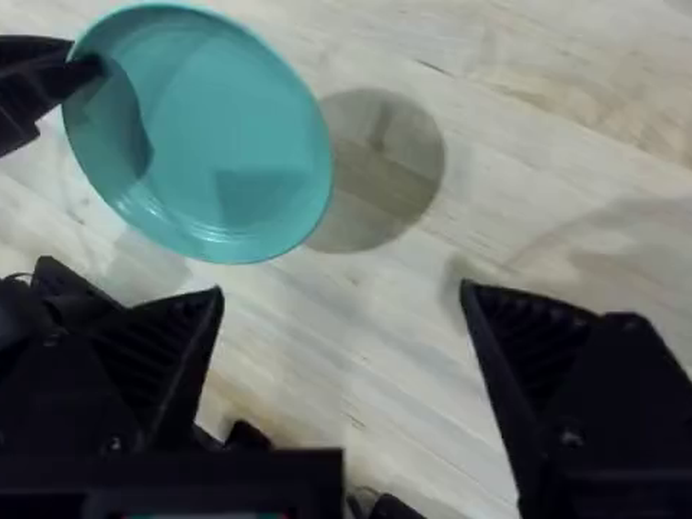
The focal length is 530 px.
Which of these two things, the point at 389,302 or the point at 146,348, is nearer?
the point at 146,348

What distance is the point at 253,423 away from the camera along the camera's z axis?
1.871ft

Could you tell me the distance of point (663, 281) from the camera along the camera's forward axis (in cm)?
42.2

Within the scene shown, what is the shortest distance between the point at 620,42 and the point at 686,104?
0.07m

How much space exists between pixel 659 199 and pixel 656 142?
0.04 meters

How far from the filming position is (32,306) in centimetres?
52.7

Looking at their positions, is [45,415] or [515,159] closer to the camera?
[45,415]

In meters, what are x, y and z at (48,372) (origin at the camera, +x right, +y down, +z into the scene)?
(-0.080, 0.030, 0.141)

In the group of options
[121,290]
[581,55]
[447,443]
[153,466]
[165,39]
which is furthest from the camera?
[121,290]

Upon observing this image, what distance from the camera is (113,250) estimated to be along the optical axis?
62.3 cm

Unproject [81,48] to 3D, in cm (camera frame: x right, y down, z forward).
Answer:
(-15.0, -12.0, 29.3)

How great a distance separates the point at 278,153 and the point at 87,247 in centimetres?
42.1

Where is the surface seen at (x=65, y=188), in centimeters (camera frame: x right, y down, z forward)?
(-34.7, -8.8, 64.3)

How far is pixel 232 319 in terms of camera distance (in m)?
0.57

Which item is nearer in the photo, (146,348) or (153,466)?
(153,466)

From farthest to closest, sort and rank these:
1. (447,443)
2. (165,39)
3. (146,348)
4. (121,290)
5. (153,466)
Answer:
(121,290) → (447,443) → (165,39) → (146,348) → (153,466)

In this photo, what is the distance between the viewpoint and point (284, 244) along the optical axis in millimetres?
350

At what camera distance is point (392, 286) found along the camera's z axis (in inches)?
19.78

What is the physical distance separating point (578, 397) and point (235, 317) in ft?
1.54

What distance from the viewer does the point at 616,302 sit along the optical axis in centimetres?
43.6

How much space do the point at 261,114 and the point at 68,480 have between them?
24.0 centimetres

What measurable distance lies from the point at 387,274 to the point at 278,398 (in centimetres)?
18.0

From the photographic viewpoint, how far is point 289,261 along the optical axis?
0.54 metres
